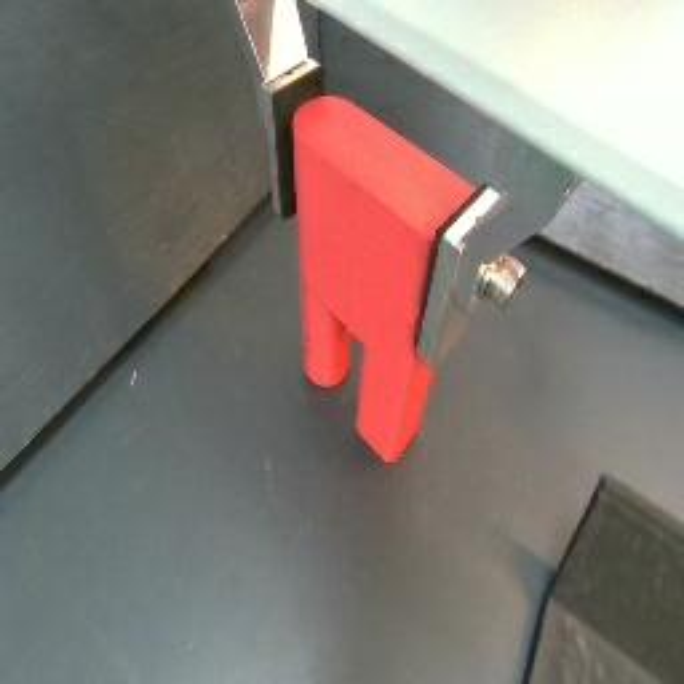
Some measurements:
> whether the point at (573, 610) is farther from the viewer than the point at (471, 175)
Nope
> Distance, the point at (607, 150) to the point at (573, 610), in cm? Round it. Number only.
14
> please estimate depth for the point at (631, 354)
(in cm) Round it. Number only.
22
